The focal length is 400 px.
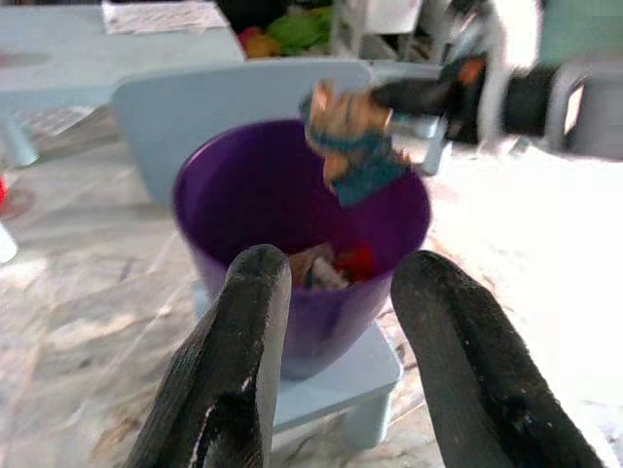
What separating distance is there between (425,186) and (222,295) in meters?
0.358

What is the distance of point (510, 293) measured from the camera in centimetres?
106.9

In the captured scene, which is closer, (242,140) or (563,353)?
(242,140)

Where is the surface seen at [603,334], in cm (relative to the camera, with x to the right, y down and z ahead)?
(73.0, 25.3, 100.5)

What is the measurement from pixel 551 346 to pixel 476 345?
3.591ft

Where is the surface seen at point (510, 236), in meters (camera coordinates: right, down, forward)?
(0.599, 0.005, 1.215)

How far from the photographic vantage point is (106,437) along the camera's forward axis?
784 mm

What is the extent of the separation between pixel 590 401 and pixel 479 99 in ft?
3.086

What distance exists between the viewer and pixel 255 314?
0.067 m

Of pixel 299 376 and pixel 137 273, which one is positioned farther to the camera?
pixel 137 273

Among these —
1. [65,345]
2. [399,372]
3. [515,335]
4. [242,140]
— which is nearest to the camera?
[515,335]

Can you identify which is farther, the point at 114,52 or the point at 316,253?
the point at 114,52

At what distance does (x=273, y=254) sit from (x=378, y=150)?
0.268 meters

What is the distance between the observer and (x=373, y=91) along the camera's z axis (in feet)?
1.009

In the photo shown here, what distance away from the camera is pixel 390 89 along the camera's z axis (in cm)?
29.5

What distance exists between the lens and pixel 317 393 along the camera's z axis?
619 mm

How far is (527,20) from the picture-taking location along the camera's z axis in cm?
23.4

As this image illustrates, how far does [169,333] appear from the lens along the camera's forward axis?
921mm

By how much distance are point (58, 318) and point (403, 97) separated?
0.969 m

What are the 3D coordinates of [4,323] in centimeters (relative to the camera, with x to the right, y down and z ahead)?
(-71.8, 20.3, 91.1)

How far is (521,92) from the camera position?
234 millimetres

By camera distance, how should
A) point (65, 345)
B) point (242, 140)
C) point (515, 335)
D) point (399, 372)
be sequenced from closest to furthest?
1. point (515, 335)
2. point (242, 140)
3. point (399, 372)
4. point (65, 345)

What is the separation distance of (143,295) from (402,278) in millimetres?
992
